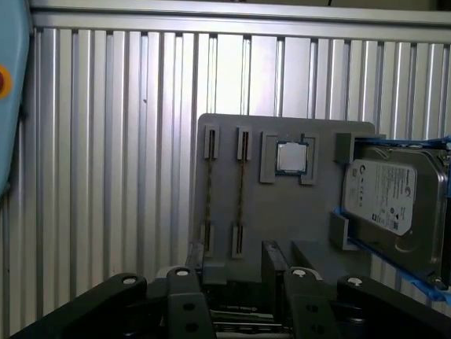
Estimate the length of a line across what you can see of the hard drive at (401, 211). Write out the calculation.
Physical size ≈ 10.3 cm
Edge pixels: (399, 268), (405, 144)
Apparent size = √((405 − 399)² + (268 − 144)²) = 124 px
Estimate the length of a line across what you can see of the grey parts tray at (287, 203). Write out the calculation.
Physical size ≈ 16.9 cm
Edge pixels: (195, 195), (339, 202)
Apparent size = √((339 − 195)² + (202 − 195)²) = 144 px
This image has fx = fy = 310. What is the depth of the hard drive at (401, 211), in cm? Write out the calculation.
Depth = focal length × physical size ÷ apparent size = 310 × 10.3 ÷ 124 = 25.8 cm
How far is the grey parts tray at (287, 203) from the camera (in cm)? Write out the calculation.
Depth = focal length × physical size ÷ apparent size = 310 × 16.9 ÷ 144 = 36.4 cm
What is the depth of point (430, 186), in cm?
22.7
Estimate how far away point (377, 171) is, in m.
0.29
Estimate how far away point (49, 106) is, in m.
0.36
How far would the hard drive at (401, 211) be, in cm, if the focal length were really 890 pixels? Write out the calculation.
Depth = focal length × physical size ÷ apparent size = 890 × 10.3 ÷ 124 = 73.9 cm
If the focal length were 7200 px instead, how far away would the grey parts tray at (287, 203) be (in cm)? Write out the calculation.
Depth = focal length × physical size ÷ apparent size = 7200 × 16.9 ÷ 144 = 845.0 cm
